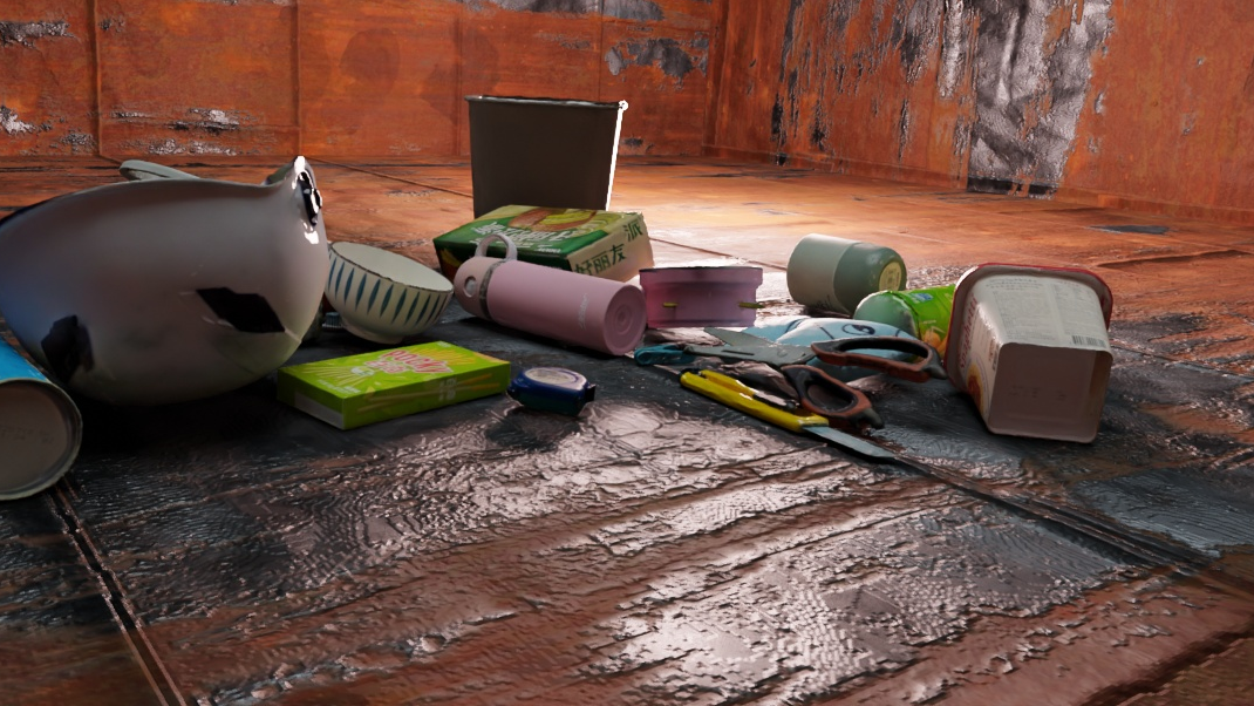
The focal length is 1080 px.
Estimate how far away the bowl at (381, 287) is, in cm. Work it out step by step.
Edges: (324, 292), (453, 292)
Real size parallel to the image plane ≈ 11.5 cm
Size in the image = 453 − 324 = 129 px
Distance from the camera = focal length × real size ÷ size in the image = 1080 × 11.5 ÷ 129 = 96.3 cm
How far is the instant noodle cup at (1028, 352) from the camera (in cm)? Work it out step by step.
Edges: (1028, 265), (1028, 437)
Real size parallel to the image plane ≈ 13.1 cm
Size in the image = 437 − 265 = 172 px
Distance from the camera = focal length × real size ÷ size in the image = 1080 × 13.1 ÷ 172 = 82.3 cm
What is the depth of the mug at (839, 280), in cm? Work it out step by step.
Edges: (787, 267), (905, 288)
Real size parallel to the image plane ≈ 13.3 cm
Size in the image = √((905 − 787)² + (288 − 267)²) = 120 px
Distance from the camera = focal length × real size ÷ size in the image = 1080 × 13.3 ÷ 120 = 119.7 cm
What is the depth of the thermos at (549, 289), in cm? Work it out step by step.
Edges: (459, 266), (643, 336)
Real size parallel to the image plane ≈ 18.6 cm
Size in the image = √((643 − 459)² + (336 − 266)²) = 197 px
Distance from the camera = focal length × real size ÷ size in the image = 1080 × 18.6 ÷ 197 = 102.0 cm
